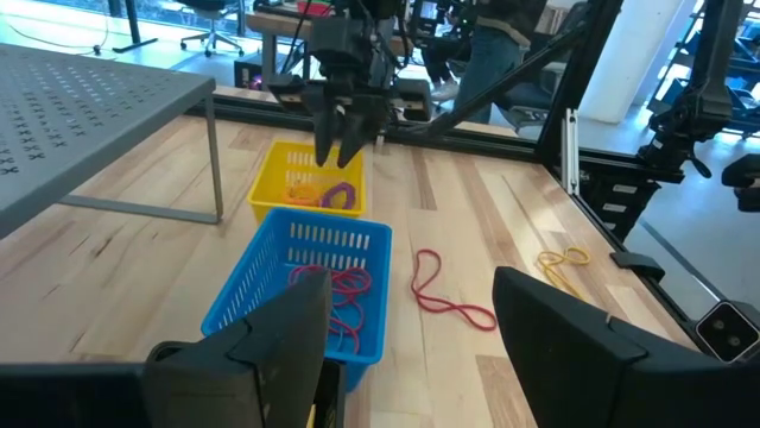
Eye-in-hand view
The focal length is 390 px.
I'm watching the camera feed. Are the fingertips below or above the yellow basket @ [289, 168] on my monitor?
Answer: below
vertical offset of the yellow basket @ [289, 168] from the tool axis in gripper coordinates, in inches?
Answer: 2.1 inches down
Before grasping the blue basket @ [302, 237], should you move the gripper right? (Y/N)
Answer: N
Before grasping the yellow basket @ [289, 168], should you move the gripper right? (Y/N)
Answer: N
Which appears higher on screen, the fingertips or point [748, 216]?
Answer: point [748, 216]
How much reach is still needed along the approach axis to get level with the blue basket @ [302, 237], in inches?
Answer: 9.5 inches
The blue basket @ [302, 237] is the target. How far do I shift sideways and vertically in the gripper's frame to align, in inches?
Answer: 3.4 inches left, 3.4 inches down
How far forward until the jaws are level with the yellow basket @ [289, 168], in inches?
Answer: 15.2 inches
